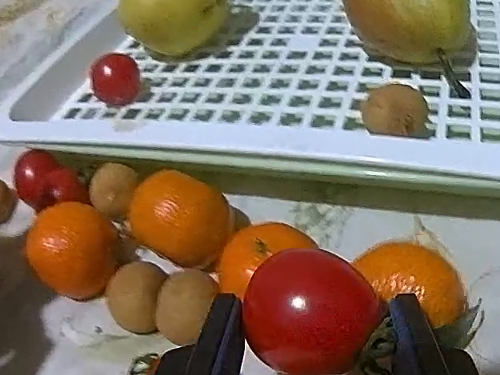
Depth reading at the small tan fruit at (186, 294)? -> 15.8 centimetres.
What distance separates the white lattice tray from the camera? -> 25.3 centimetres.
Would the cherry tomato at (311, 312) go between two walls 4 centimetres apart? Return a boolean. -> True
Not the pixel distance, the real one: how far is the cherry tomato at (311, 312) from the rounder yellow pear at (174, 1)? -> 21.6 centimetres.
